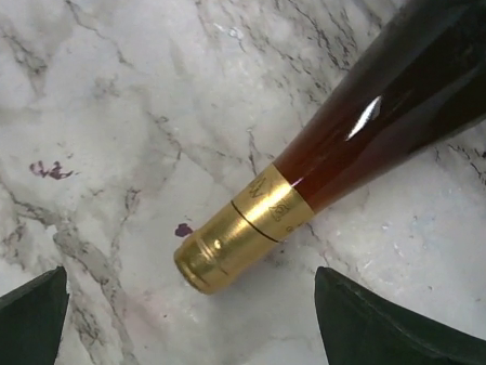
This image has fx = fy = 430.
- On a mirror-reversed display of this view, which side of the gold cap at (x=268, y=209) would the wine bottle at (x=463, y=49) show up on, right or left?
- left
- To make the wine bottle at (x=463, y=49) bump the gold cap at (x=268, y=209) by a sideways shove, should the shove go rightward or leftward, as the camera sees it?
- leftward
